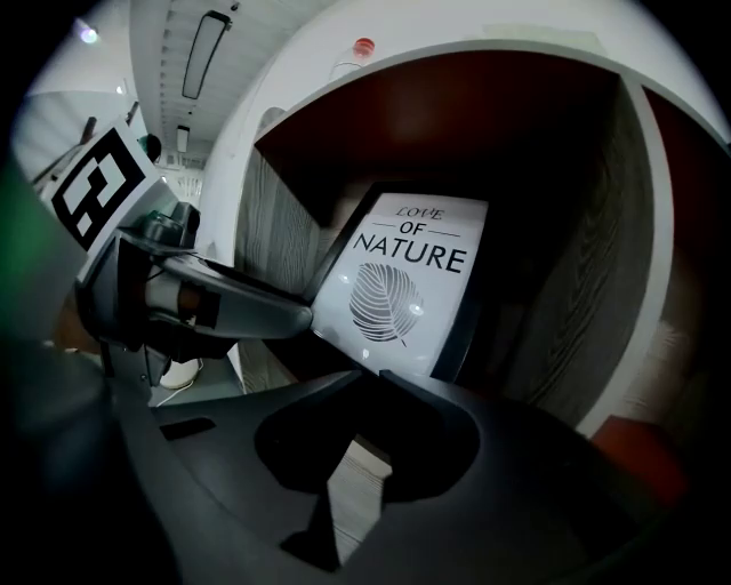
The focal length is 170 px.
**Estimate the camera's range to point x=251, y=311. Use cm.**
9.0 cm.

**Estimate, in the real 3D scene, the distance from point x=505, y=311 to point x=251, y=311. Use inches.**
8.3 in.

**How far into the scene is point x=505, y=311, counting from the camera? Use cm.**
14.4 cm.

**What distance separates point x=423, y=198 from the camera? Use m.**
0.155 m.

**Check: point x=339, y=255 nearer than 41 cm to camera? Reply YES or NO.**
YES.

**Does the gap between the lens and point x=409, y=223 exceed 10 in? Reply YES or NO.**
NO.

